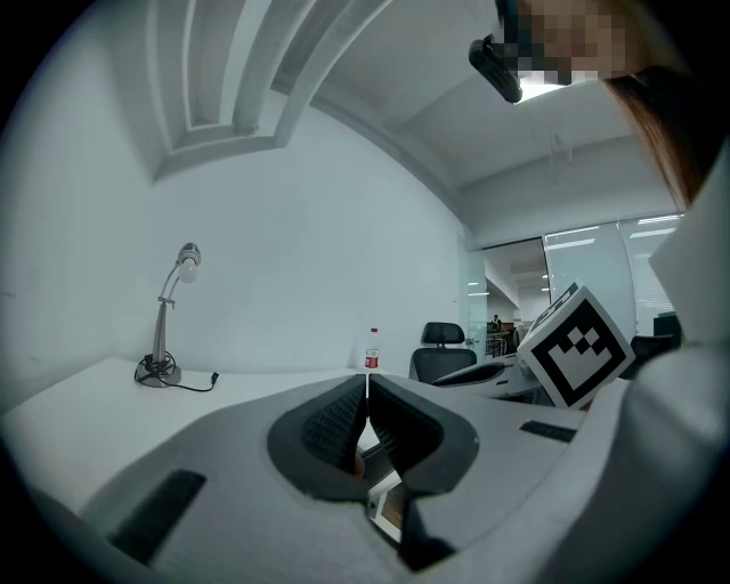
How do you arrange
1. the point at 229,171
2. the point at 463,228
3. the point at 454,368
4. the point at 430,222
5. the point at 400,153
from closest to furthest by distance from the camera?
the point at 229,171 → the point at 454,368 → the point at 430,222 → the point at 400,153 → the point at 463,228

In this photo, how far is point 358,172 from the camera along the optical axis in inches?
41.17

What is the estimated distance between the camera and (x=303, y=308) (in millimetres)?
763

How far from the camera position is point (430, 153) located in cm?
212.2

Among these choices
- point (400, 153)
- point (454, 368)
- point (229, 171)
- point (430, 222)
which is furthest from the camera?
point (400, 153)

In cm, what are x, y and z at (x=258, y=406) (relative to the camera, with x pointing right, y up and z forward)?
(-4.8, -5.2, 6.1)

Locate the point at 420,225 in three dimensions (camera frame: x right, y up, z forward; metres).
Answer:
(0.476, 0.577, 1.422)

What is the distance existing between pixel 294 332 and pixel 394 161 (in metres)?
1.588

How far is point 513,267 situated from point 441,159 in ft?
14.438

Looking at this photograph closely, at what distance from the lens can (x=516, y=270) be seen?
173.06 inches

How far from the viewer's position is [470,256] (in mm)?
2113

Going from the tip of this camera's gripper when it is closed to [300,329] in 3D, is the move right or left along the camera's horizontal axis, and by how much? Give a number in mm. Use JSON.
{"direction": "left", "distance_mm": 305}

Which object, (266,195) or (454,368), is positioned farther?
(454,368)

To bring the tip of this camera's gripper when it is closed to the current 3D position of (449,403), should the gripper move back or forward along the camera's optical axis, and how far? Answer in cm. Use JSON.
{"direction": "back", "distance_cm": 4.3}

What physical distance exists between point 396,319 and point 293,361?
2.251 feet

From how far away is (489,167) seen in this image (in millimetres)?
2093

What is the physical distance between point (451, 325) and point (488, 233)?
196.7 centimetres

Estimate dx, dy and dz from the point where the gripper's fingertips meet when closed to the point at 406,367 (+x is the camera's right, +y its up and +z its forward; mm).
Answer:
(284, -505, 1055)

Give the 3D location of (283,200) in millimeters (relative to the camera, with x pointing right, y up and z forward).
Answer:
(-403, 444, 737)

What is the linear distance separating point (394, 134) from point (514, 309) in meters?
6.182

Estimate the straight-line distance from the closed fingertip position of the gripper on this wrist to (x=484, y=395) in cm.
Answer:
10.2

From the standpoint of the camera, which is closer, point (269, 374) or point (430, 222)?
point (269, 374)

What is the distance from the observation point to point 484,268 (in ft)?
7.647

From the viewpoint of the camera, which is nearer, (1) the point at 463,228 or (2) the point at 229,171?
(2) the point at 229,171

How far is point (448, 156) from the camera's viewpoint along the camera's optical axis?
212.3 cm

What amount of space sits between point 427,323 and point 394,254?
2.075ft

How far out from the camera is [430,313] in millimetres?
1402
